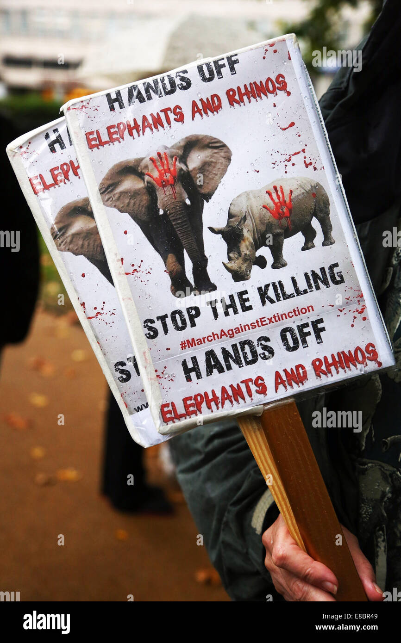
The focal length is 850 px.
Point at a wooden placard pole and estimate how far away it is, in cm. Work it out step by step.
Pixel: (300, 491)
Endpoints: (264, 411), (354, 600)
Size in pixels = √((354 − 264)² + (600 − 411)²) = 209 px
Real size ≈ 25.0 cm
Depth = focal length × real size / size in pixels = 850 × 25.0 / 209 = 101.7 cm
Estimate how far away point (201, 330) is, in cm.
99.4
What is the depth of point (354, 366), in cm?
100.9
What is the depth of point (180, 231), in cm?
98.7
